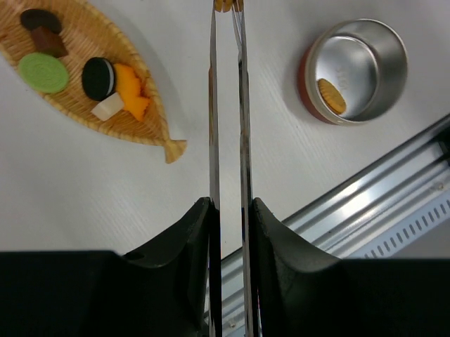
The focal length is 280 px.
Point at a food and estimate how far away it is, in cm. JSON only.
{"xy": [43, 71], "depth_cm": 28.2}
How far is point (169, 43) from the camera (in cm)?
31.9
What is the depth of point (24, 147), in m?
0.319
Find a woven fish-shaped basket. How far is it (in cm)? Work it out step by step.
Position in the image: (89, 35)
Edges: (58, 110), (128, 40)
Span in pixels = √((128 - 58)² + (110 - 40)²) = 99 px
Physical span ≈ 10.5 cm
Distance = focal length · physical span / span in pixels = 280 · 10.5 / 99 = 29.7 cm
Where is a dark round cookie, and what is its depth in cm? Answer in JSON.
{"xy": [35, 17], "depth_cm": 27.8}
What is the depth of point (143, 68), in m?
0.288
